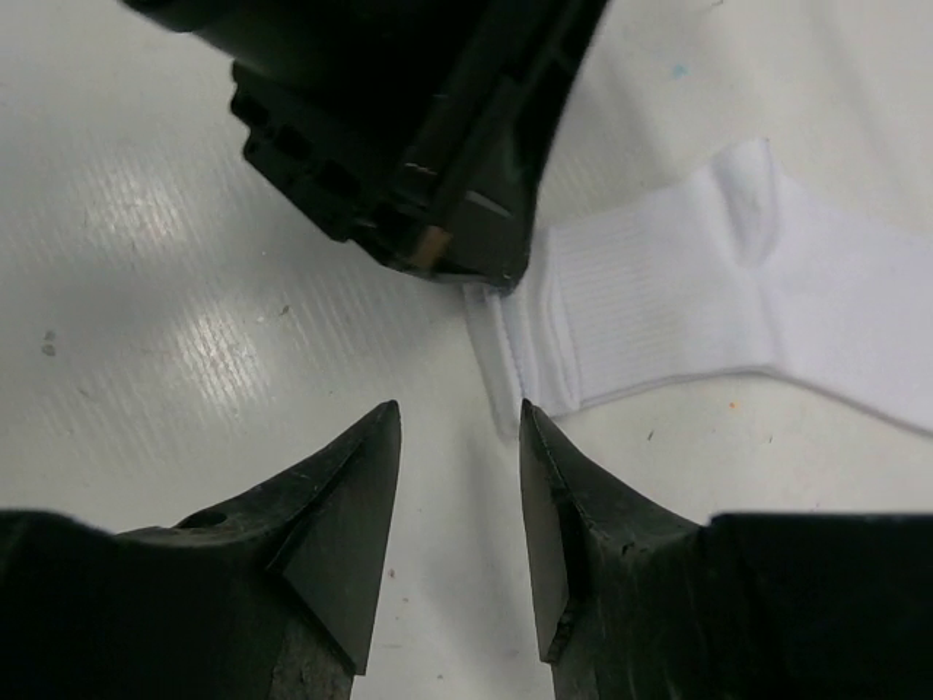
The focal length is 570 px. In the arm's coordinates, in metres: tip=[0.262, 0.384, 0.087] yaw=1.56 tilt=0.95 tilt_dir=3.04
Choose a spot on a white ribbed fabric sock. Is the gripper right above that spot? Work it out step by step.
White ribbed fabric sock: pixel (731, 273)
Spot straight below the gripper: (442, 407)
Error right in the image: about 0.122 m
Error up in the image: about 0.056 m
Image right, in the arm's axes = (cos(yaw), sin(yaw)) = (cos(1.56), sin(1.56)) = (0.011, 1.000)
Image up, in the arm's axes = (-sin(yaw), cos(yaw)) = (-1.000, 0.011)
Move = error right * image right + error up * image up = 0.122 * (0.011, 1.000) + 0.056 * (-1.000, 0.011) = (-0.055, 0.123) m
New position = tip + move = (0.262, 0.384) + (-0.055, 0.123) = (0.207, 0.507) m
Distance to move = sqrt((-0.055)^2 + 0.123^2) = 0.135 m
Lined up (within 0.02 m)? 0.135 >= 0.02, so no
